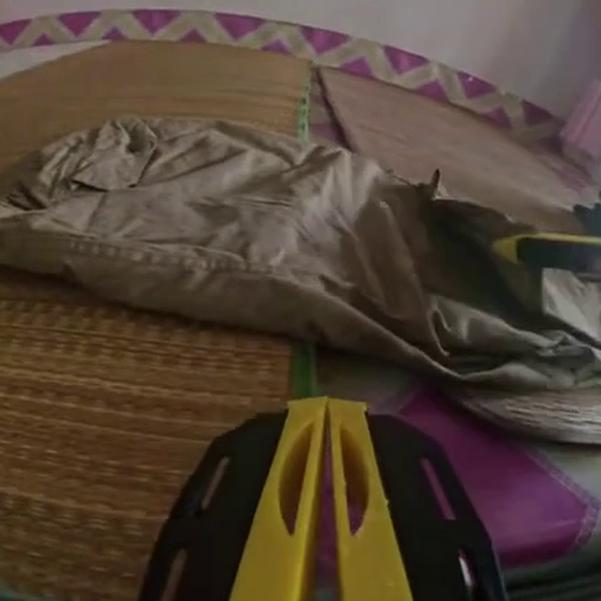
pixel (476,387) depth value - 27.0 centimetres
pixel (546,472) depth value - 23.1 centimetres
pixel (329,259) depth value - 32.7 centimetres
pixel (113,463) depth value - 17.8 centimetres
pixel (258,308) depth value - 26.5 centimetres
pixel (579,89) depth value - 191.9 centimetres
estimated depth of pixel (571,98) - 196.1 centimetres
